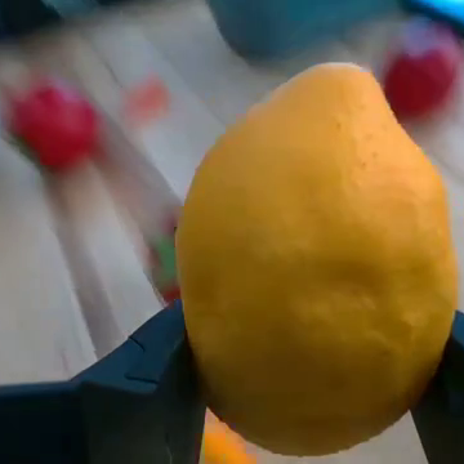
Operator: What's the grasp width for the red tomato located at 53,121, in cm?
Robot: 5.7 cm
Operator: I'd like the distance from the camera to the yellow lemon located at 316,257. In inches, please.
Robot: 2.4 in
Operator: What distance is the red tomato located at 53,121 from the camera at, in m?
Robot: 0.297 m
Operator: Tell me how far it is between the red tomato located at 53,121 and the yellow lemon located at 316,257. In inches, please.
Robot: 11.8 in
